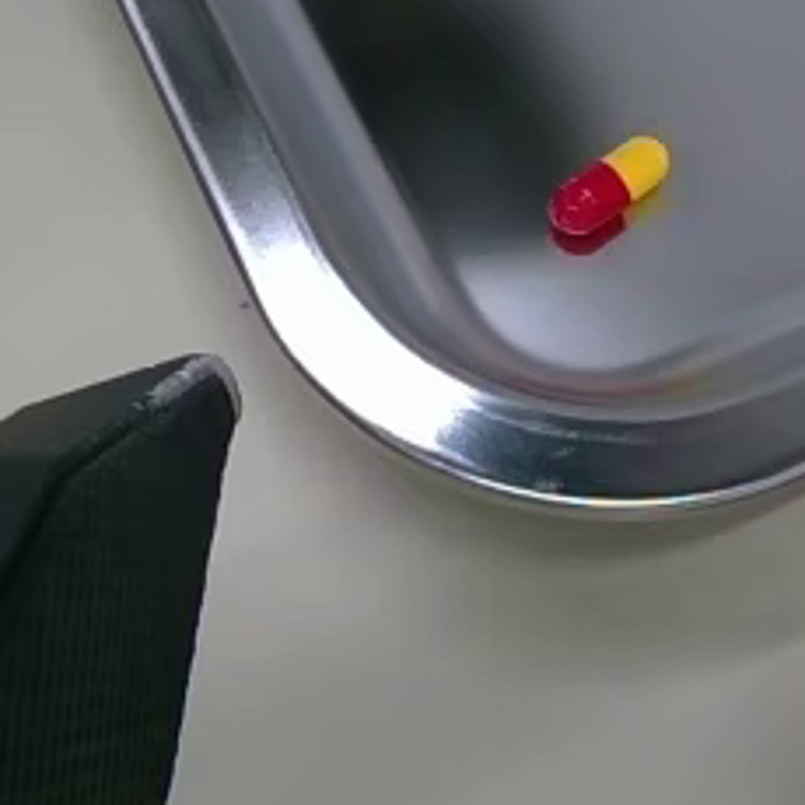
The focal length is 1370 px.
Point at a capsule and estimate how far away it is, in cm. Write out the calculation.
Pixel: (621, 180)
Opposite edges: (552, 227), (665, 151)
Span in pixels = √((665 - 552)² + (227 - 151)²) = 136 px
Real span ≈ 2.0 cm
Depth = focal length · real span / span in pixels = 1370 · 2.0 / 136 = 20.1 cm
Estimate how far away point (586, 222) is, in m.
0.192
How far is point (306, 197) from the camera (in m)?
0.167
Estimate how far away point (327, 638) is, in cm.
16.2
